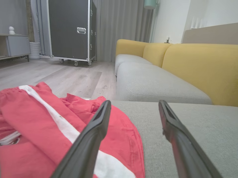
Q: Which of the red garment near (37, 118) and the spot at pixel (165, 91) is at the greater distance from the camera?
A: spot at pixel (165, 91)
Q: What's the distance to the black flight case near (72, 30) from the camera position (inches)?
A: 91.9
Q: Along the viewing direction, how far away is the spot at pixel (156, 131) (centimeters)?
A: 28.1
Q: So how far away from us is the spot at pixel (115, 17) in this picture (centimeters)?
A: 325.8
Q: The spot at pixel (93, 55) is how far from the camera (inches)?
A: 119.1
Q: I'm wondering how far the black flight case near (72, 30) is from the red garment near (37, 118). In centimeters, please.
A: 250.4
